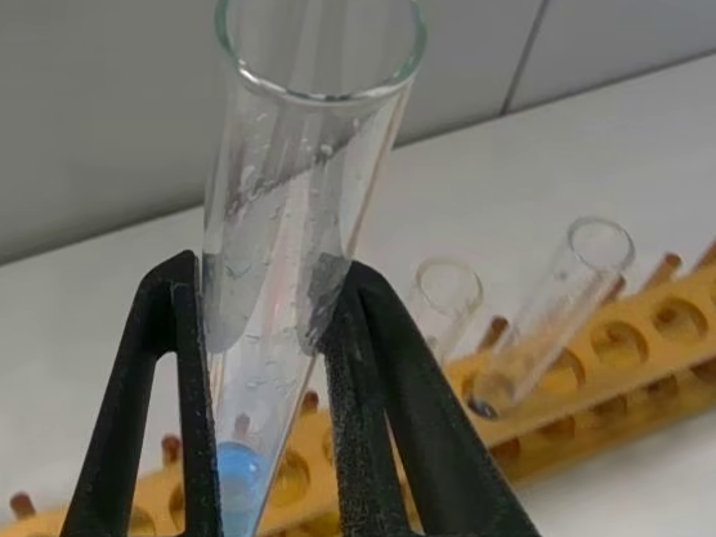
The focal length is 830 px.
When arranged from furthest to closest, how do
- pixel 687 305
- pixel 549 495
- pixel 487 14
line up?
1. pixel 487 14
2. pixel 549 495
3. pixel 687 305

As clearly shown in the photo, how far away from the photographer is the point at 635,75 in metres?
0.590

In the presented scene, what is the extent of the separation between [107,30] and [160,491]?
0.211m

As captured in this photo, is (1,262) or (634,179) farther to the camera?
(634,179)

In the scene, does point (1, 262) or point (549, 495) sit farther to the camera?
point (1, 262)

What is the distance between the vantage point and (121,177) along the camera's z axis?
1.436ft

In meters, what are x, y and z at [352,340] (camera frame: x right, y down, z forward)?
(-0.001, 0.010, 0.114)

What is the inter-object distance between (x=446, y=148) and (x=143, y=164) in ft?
0.625

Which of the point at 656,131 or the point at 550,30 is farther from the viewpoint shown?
the point at 656,131

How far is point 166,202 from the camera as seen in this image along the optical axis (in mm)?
470

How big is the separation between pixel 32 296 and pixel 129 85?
0.409 ft

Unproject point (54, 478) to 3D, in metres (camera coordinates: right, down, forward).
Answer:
(-0.140, 0.098, 0.365)

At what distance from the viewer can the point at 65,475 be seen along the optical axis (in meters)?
0.366

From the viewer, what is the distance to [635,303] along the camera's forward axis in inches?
14.14

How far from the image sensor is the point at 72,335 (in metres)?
0.412

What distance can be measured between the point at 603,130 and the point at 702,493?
0.779 ft

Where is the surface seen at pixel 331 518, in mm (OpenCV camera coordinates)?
(-12, 108, 358)

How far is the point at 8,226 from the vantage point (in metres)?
0.423

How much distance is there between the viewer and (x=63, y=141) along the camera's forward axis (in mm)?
401

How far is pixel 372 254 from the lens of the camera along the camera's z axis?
1.541 ft

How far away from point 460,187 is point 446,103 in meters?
0.052

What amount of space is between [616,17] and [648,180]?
0.099 m

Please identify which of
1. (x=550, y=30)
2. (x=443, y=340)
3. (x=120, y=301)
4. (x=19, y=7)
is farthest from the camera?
(x=550, y=30)
